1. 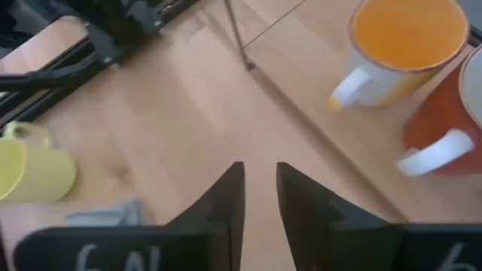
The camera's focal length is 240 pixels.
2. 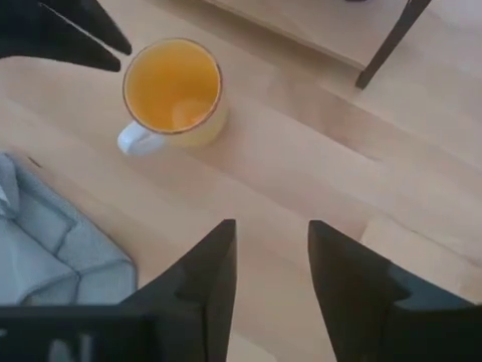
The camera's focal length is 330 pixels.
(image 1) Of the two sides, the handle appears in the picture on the right.
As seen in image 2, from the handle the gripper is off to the right.
